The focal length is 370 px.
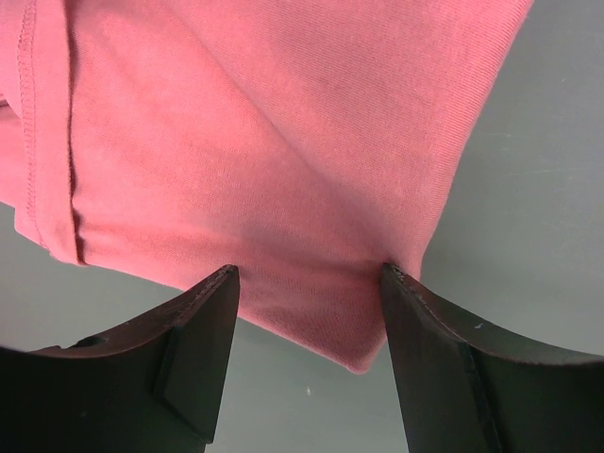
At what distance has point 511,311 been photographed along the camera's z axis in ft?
0.462

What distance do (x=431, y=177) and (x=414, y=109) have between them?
0.076ft

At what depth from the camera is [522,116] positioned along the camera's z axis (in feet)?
0.410

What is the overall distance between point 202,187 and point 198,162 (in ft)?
0.034

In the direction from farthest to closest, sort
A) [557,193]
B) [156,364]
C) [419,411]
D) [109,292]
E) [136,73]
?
[109,292] → [136,73] → [557,193] → [419,411] → [156,364]

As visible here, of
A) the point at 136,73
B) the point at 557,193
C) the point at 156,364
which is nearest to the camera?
the point at 156,364

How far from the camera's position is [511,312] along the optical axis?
0.141m

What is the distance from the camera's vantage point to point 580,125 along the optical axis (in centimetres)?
12.0

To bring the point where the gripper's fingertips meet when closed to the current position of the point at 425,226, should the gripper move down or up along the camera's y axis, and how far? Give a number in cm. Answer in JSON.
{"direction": "up", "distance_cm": 2.0}

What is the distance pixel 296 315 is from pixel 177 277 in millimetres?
57

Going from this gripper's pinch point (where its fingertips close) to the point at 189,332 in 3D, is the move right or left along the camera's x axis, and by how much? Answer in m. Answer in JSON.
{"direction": "left", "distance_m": 0.030}

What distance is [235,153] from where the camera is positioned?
150 mm

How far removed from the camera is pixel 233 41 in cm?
13.0

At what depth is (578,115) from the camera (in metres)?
0.120

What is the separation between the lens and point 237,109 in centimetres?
14.6

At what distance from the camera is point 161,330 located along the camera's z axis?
0.082 metres

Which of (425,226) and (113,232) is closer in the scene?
(425,226)

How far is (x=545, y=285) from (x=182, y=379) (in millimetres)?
128

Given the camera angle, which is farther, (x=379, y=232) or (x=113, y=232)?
(x=113, y=232)

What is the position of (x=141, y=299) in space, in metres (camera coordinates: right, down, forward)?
(-0.090, 0.039, 0.199)

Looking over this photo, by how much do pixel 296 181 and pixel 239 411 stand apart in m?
0.131

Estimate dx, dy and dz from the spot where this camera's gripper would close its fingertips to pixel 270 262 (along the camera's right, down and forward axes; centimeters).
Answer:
(-1.6, -0.4, 0.5)

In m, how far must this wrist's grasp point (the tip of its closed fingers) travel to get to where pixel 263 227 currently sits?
0.026

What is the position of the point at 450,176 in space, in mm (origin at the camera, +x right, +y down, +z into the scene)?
(49, -17, 126)

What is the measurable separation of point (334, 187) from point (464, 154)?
0.160 feet

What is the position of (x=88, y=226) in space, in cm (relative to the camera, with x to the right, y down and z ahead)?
(-10.2, -0.1, 17.1)

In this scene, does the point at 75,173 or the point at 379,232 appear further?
the point at 75,173
